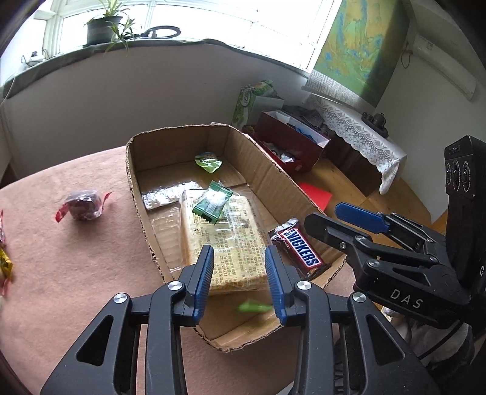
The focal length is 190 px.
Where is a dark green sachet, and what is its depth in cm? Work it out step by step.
Location: (212, 203)
Edges: (202, 196), (223, 207)
Apparent span = sqrt((223 - 202)^2 + (207 - 196)^2) = 24 px
Physical span ≈ 2.3 cm
Distance = focal length * physical span / apparent span = 190 * 2.3 / 24 = 18.2 cm
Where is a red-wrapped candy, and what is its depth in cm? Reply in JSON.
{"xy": [83, 203], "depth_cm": 15.7}
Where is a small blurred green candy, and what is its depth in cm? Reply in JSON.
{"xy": [253, 306], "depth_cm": 15.6}
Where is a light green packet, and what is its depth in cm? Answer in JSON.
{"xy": [208, 160], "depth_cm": 26.6}
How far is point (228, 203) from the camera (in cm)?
19.2
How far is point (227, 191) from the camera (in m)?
0.195
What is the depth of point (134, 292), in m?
0.147
